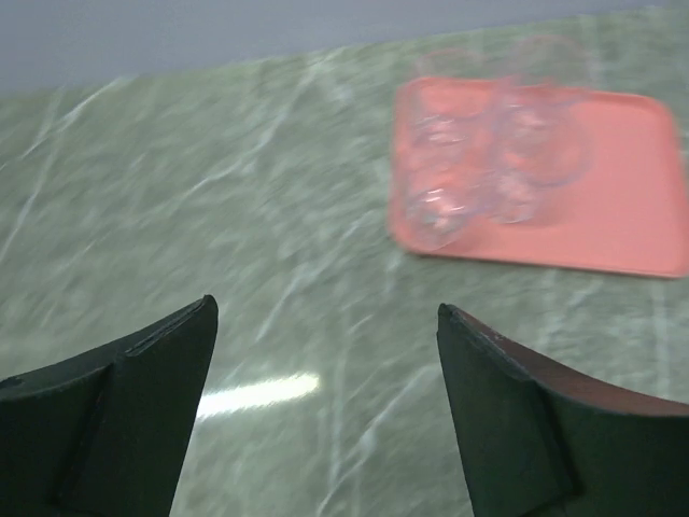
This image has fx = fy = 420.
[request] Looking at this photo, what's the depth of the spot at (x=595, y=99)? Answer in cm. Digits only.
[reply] 48.2
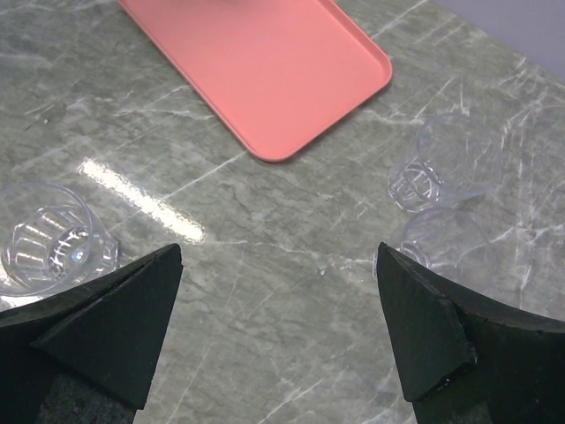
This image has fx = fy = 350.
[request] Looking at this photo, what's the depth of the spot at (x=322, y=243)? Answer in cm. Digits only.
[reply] 36.6
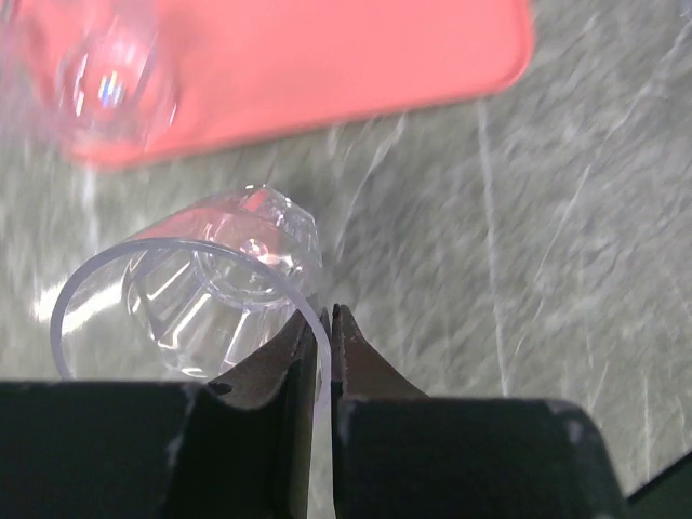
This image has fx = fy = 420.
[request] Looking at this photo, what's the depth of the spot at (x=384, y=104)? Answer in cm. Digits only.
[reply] 27.5
